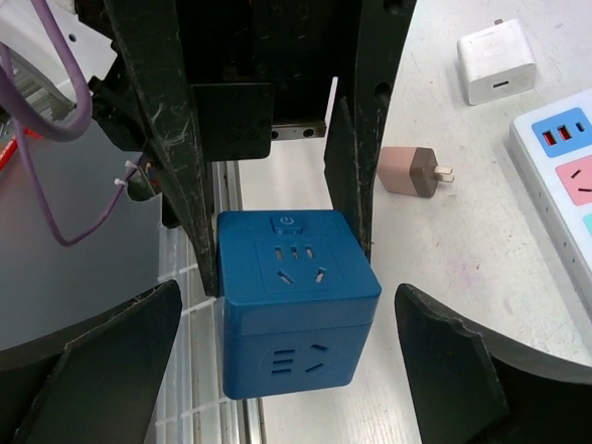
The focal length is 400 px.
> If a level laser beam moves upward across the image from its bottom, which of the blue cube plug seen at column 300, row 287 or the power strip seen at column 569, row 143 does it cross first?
The blue cube plug
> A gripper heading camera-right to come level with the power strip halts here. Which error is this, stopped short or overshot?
Stopped short
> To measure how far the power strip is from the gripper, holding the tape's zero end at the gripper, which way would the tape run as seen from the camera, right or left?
Right
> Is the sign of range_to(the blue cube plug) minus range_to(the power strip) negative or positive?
Negative
